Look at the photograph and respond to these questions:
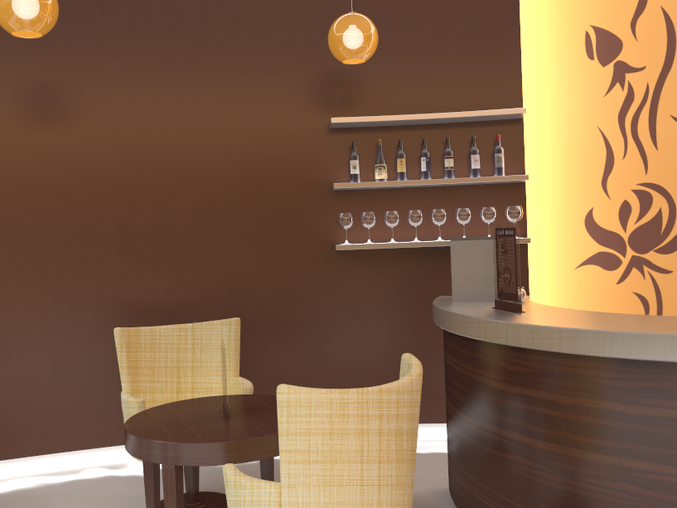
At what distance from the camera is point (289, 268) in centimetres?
523

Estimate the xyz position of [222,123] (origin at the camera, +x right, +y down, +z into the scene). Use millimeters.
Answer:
(-815, -913, 5129)

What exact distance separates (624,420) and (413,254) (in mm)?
2629

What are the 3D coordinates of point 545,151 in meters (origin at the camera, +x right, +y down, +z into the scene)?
(1.64, -0.82, 5.86)

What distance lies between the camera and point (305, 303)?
525 centimetres

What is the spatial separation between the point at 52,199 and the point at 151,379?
1.48 meters

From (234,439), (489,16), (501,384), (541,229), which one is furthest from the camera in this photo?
(541,229)

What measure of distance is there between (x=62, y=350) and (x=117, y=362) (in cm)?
36

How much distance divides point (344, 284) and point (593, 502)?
268 centimetres

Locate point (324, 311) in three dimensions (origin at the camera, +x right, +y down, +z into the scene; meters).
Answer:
(-0.10, 0.41, 5.26)

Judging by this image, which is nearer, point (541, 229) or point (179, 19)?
point (179, 19)

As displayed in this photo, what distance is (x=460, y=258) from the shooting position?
3985mm

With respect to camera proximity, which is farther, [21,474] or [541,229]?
[541,229]

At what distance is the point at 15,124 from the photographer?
4.75 meters

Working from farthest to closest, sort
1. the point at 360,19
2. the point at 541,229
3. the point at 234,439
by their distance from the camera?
the point at 541,229 > the point at 360,19 > the point at 234,439

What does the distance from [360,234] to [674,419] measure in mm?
2898

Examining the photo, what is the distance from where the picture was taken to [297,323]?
5.25 m

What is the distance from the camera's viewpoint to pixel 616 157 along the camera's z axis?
18.6 ft

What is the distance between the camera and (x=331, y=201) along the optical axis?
5.25 metres

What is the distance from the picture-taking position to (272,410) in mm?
3440

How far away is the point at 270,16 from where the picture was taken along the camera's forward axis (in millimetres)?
5169

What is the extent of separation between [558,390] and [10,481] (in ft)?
11.5

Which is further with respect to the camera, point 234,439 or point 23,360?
point 23,360
